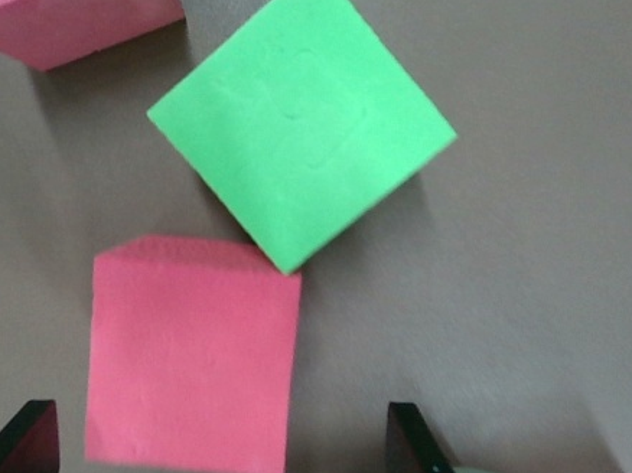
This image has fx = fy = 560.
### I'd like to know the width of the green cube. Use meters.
Approx. 0.059 m.

